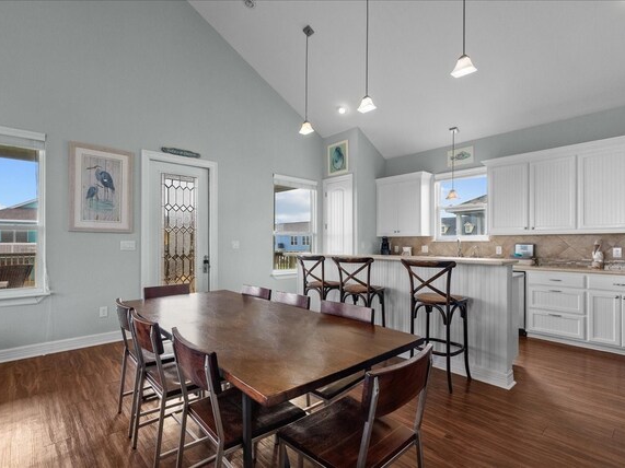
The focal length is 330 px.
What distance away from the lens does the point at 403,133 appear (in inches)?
220

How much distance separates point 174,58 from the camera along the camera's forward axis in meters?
4.40

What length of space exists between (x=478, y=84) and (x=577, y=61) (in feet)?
3.19

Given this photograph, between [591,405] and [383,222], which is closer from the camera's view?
[591,405]

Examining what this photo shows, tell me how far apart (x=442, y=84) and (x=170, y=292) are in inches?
166

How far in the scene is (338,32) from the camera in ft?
13.8

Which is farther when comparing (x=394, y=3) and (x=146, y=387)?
(x=394, y=3)

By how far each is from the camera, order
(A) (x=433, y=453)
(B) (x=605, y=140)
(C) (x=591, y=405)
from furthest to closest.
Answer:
(B) (x=605, y=140) > (C) (x=591, y=405) > (A) (x=433, y=453)

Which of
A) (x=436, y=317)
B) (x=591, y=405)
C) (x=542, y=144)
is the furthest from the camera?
(x=542, y=144)

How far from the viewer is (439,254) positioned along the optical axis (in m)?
5.61

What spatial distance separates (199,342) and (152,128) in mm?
3593

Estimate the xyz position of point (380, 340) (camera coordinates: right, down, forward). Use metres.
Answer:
(0.33, 0.52, 1.63)

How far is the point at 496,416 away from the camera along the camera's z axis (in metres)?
2.33

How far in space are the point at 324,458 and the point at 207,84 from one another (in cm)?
487

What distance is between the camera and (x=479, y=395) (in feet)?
8.63

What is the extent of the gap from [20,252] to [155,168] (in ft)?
5.59

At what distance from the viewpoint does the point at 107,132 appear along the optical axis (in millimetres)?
3874

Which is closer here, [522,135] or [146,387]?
[146,387]

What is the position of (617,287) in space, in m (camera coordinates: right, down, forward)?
(3.24, 0.56, 3.59)

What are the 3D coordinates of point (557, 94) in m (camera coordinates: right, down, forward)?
(3.01, -1.71, 4.13)

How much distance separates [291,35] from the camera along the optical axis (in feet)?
14.7

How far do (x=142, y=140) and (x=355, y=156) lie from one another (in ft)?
10.8

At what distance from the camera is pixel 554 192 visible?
4280 mm
